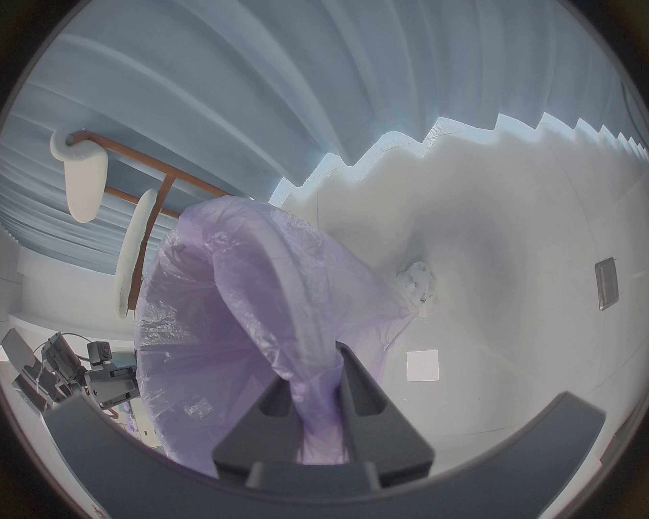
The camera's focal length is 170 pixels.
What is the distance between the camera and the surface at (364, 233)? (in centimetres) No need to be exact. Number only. 48
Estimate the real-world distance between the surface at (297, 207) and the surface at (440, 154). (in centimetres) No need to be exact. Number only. 51
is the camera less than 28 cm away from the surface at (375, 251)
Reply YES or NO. NO.
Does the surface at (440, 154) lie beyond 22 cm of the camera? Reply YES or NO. YES.
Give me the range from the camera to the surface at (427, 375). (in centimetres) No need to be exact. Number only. 32
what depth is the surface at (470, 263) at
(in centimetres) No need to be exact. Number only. 32
